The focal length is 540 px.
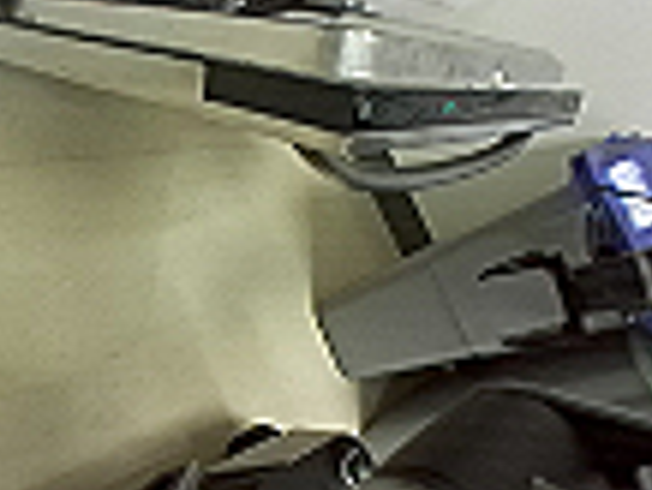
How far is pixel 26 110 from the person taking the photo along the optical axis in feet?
3.10

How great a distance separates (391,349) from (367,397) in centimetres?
20.7

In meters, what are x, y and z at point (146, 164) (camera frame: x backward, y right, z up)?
(-1.104, -0.375, 0.169)

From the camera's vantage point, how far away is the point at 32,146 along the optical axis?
3.038 feet

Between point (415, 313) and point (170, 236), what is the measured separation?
1.715 feet

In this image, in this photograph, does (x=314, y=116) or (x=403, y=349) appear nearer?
(x=314, y=116)

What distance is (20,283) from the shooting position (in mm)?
825

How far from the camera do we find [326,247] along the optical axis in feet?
4.73

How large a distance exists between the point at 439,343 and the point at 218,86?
788mm

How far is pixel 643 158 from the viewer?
1123 mm

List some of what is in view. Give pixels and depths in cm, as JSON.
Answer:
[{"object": "pale floor", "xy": [32, 301], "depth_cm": 82.7}]

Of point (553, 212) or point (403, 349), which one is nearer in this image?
point (553, 212)

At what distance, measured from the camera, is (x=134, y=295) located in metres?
0.96

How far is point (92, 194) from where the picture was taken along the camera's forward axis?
980 mm

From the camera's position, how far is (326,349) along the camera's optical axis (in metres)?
1.29

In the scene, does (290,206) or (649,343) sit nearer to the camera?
(649,343)

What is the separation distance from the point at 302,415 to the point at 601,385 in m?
0.56

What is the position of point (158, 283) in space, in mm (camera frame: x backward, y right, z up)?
(-1011, -321, -75)
